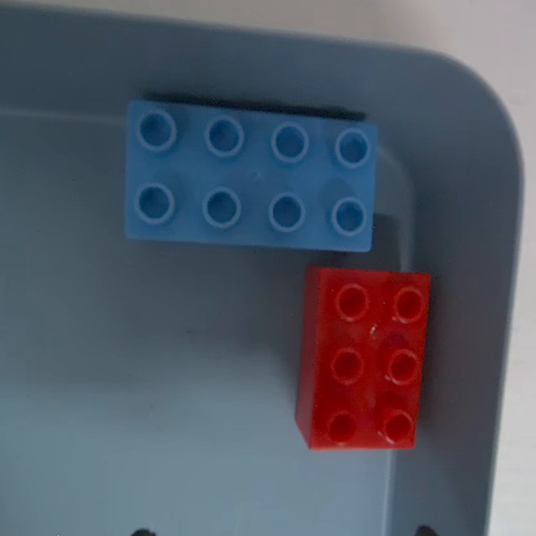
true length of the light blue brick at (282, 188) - 0.062 metres
